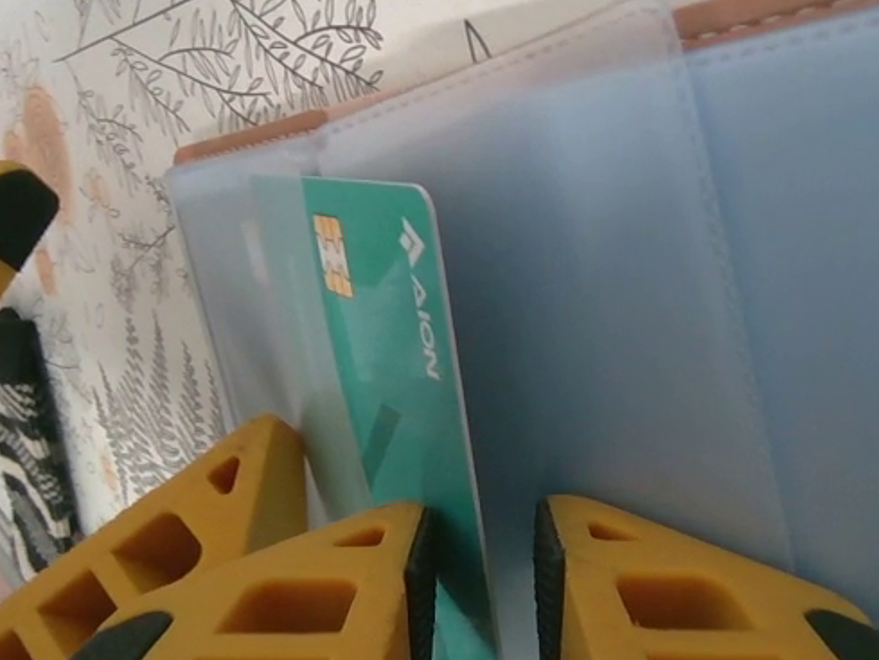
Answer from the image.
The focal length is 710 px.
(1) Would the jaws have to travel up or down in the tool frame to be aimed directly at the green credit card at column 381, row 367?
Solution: Up
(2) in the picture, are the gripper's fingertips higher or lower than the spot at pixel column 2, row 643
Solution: Higher
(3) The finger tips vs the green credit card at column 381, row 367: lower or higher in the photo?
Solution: Lower
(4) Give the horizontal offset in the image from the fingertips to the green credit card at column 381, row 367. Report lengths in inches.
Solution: 0.5 inches left
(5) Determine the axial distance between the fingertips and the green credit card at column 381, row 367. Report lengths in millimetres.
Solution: Approximately 8 millimetres
